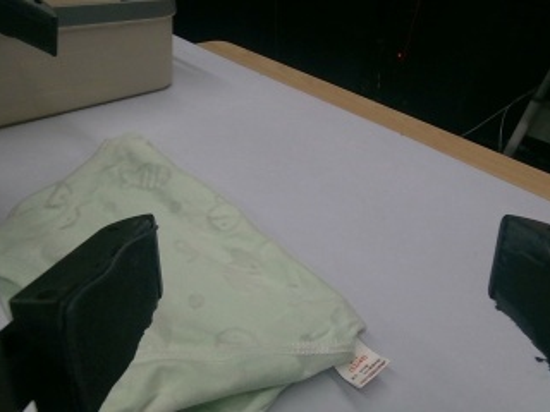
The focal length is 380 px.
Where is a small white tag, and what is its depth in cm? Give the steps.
Pixel: (368, 364)
Endpoints: (350, 381), (372, 352)
Size in the image = √((372 - 350)² + (381 - 352)²) = 36 px
Physical size ≈ 1.8 cm
Distance from the camera = focal length × physical size / size in the image = 380 × 1.8 / 36 = 19.0 cm
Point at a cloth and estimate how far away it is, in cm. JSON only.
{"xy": [255, 327], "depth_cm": 18.0}
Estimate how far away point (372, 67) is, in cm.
181.1
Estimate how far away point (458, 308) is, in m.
0.216
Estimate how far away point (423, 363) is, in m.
0.186
